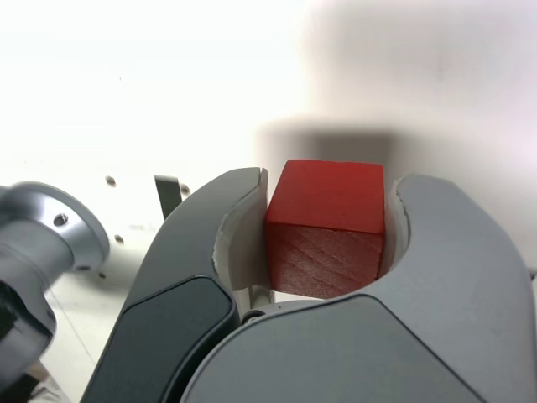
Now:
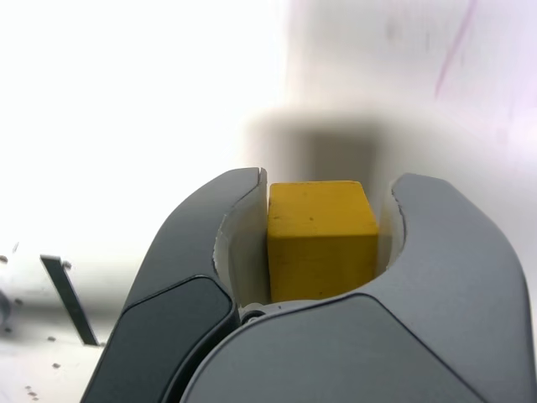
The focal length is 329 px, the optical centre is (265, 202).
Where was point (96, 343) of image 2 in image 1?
hidden
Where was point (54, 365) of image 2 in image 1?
hidden
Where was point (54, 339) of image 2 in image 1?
hidden
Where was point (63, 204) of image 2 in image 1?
[197, 93]
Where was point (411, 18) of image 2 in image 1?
out of view
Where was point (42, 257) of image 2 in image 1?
[155, 176]
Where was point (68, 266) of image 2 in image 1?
[185, 189]
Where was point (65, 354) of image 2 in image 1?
hidden
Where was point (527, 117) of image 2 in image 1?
out of view
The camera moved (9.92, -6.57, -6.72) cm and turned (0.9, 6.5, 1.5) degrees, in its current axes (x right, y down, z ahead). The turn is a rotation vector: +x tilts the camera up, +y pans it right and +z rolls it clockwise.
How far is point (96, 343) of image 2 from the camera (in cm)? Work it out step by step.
In image 1: hidden, so can't triangulate
Depth by eye ≈ 39.0 cm
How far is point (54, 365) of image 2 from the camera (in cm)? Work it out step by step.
In image 1: hidden, so can't triangulate
Depth by eye ≈ 43.2 cm
